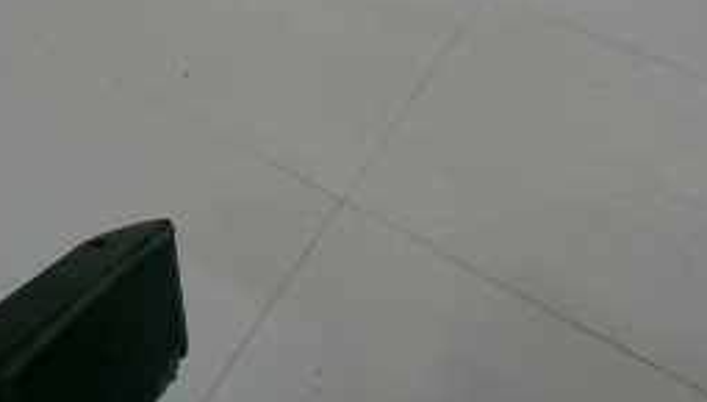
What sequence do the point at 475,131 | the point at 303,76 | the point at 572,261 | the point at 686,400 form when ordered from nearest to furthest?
the point at 686,400 → the point at 572,261 → the point at 475,131 → the point at 303,76

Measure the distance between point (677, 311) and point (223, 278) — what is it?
13.1 cm

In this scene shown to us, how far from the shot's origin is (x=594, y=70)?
0.632 ft

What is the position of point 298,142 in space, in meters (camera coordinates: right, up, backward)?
(-0.017, 0.019, -0.201)

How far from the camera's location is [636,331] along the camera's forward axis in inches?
6.17

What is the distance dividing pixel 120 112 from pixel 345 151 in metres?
0.08

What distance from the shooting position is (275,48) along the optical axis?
0.22 m

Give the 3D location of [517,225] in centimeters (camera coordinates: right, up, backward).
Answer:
(4.9, -0.7, -17.5)

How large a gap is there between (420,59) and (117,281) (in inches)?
5.97

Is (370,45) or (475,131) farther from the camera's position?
(370,45)

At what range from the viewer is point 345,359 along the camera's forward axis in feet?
0.55

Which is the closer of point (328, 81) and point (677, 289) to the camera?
point (677, 289)

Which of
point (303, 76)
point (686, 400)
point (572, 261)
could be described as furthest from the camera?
point (303, 76)

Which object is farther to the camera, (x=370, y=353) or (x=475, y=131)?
(x=475, y=131)

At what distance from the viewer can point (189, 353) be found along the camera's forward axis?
0.582 ft

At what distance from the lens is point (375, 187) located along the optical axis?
0.620 ft

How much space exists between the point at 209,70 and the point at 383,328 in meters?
0.11

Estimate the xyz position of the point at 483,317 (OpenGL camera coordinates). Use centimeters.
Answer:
(3.7, -3.3, -16.6)

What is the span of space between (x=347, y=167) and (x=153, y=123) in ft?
0.23

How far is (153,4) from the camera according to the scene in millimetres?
238

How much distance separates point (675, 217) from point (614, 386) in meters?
0.05

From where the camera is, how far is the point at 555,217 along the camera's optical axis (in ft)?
0.57

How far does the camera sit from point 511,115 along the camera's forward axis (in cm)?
19.1
